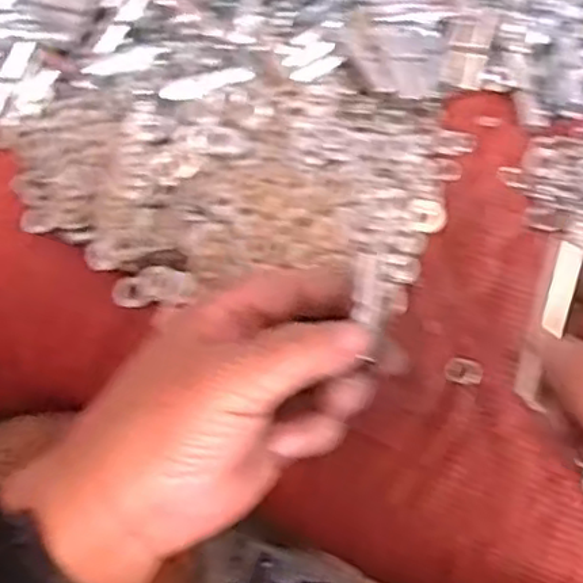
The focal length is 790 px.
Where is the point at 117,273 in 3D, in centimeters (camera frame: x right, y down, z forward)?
(-8.6, -0.9, 38.7)

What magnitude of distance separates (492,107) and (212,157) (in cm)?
15.1

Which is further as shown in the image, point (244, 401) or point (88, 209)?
point (88, 209)

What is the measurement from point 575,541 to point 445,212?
16.5 cm

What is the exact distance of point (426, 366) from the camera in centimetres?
36.8

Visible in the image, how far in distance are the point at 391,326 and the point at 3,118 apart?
0.226 metres

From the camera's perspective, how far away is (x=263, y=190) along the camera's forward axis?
388 mm

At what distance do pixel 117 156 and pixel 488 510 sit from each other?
0.243 meters

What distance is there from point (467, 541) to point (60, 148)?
0.902ft

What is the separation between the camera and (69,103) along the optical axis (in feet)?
1.321

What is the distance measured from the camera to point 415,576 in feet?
1.206

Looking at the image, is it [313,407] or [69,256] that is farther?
[69,256]

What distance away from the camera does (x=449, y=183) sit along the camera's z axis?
0.398m

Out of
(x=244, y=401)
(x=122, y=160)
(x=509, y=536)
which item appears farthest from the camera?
(x=122, y=160)

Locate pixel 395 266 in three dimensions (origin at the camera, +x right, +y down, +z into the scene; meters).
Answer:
(0.051, -0.012, 0.383)

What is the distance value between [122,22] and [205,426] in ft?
0.742

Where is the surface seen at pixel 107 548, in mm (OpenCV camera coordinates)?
(-63, 89, 270)

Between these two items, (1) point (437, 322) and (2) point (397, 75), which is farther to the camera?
(2) point (397, 75)

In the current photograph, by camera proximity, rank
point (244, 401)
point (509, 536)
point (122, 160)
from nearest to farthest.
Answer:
1. point (244, 401)
2. point (509, 536)
3. point (122, 160)

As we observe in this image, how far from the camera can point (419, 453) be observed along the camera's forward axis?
1.179ft

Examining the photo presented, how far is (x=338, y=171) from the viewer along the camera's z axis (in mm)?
397

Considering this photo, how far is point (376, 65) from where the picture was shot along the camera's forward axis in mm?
414

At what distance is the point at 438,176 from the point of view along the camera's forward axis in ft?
1.309
